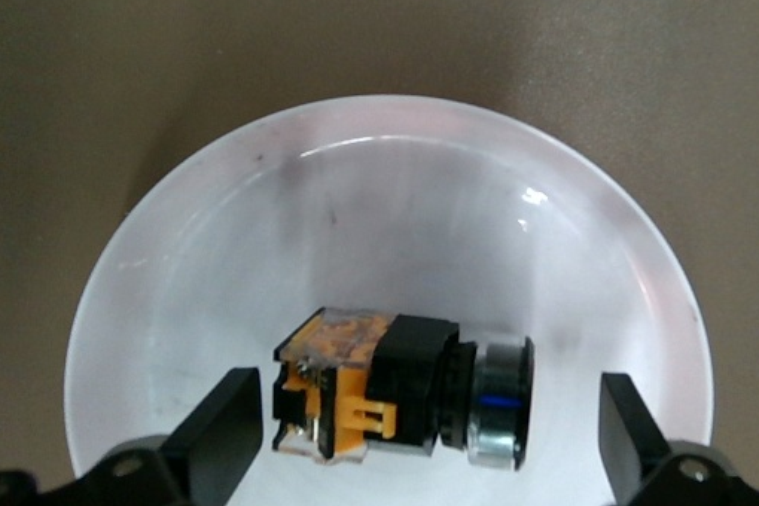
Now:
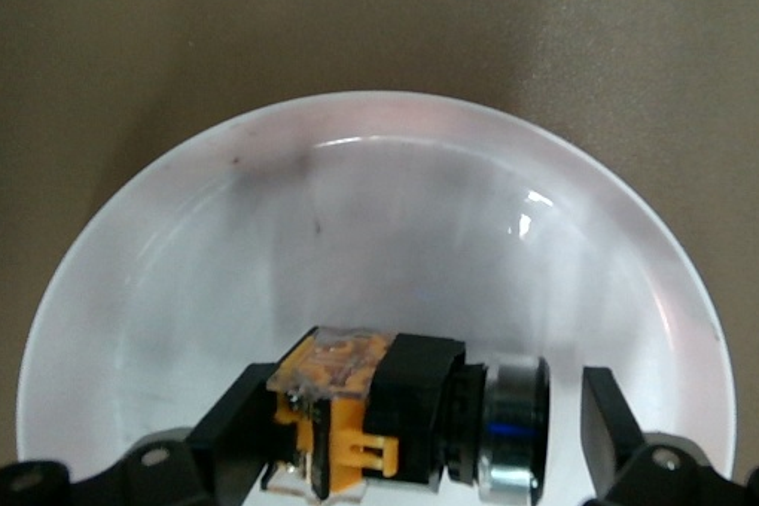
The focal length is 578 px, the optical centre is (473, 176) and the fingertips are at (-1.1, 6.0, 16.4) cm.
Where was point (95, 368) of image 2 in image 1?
[132, 347]
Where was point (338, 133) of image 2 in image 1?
[351, 133]
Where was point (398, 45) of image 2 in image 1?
[406, 53]
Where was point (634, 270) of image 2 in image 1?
[622, 259]
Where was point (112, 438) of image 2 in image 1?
[145, 410]
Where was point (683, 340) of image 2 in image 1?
[667, 323]
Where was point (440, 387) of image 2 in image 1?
[435, 361]
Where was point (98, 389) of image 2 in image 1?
[134, 366]
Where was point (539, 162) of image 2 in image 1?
[535, 161]
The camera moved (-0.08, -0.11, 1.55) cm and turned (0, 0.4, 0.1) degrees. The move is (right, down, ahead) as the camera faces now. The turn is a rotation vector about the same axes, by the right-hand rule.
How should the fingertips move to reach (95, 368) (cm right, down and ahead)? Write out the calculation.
In image 1: (132, 347)
Lens distortion: small
With the camera's turn undone = (132, 347) rotated by (0, -0.4, -0.1) degrees = (127, 348)
Parallax in x = 127 - 95 = 32 px
Pixels from centre = 127 - 473 = -346 px
Depth = (focal length × move right - pixels from centre × move ahead) / parallax = (578 × (-0.08) - (-346) × 1.55) / 32 = (-46.24 - (-536.3)) / 32 = 490.06 / 32 = 15.3 cm
Right of the camera = (x - centre x) × depth / focal length = (95 - 473) × 15.3 / 578 = -10.0 cm
Down from the camera = (y - centre y) × depth / focal length = (368 - 176) × 15.3 / 578 = 5.1 cm
From the fingertips = (right, down, depth) - fingertips = (-10.0, 5.1, 15.3) - (-1.1, 6.0, 16.4) = (-8.9, -0.9, -1.1) cm
Between the fingers? no
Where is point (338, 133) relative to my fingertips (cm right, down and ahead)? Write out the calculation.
In image 1: (351, 133)
Lens distortion: small
With the camera's turn undone = (351, 133) rotated by (0, -0.4, -0.1) degrees = (347, 133)
Parallax in x = 347 - 338 = 9 px, too small to triangulate
Depth by eye ≈ 14.8 cm
Right of the camera = (x - centre x) × depth / focal length = (338 - 473) × 14.8 / 578 = -3.5 cm
Down from the camera = (y - centre y) × depth / focal length = (133 - 176) × 14.8 / 578 = -1.1 cm
From the fingertips = (right, down, depth) - fingertips = (-3.5, -1.1, 14.8) - (-1.1, 6.0, 16.4) = (-2.4, -7.1, -1.6) cm
Between the fingers? no
